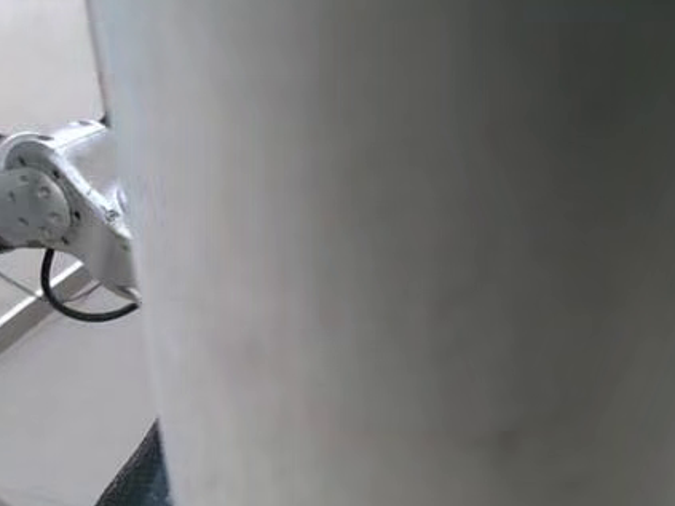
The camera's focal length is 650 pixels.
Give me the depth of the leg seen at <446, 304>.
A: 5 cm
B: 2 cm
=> A
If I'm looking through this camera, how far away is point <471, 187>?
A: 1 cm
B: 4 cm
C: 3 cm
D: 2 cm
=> B
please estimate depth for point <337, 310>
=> 5 cm
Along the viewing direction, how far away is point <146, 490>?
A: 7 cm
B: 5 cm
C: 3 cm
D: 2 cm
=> A
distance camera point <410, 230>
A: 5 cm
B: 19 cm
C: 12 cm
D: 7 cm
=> A
